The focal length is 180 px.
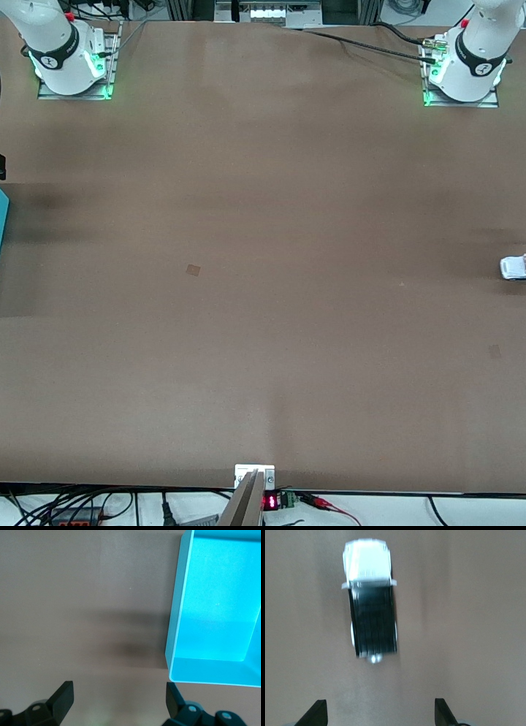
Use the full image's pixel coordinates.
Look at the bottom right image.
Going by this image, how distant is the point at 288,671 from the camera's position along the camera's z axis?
0.225 m

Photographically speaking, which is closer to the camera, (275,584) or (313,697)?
(275,584)

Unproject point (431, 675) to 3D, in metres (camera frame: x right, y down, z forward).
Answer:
(0.050, 0.067, 0.254)

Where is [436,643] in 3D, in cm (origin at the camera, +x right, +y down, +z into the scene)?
(5.6, 2.2, 24.9)

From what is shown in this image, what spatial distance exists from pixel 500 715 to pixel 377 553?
296 millimetres

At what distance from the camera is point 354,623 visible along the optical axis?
0.658 feet

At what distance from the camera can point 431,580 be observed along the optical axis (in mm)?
236

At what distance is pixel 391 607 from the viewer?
0.679ft

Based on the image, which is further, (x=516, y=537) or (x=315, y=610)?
(x=516, y=537)

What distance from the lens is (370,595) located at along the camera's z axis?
0.646 feet

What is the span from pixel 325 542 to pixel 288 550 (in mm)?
42

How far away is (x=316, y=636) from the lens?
0.224 metres

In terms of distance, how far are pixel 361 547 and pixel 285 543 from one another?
0.087 meters

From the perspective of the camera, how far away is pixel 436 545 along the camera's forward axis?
0.757 feet

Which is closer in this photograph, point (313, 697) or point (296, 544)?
point (296, 544)

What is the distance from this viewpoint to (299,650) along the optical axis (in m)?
0.223

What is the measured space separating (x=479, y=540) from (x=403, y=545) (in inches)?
3.98
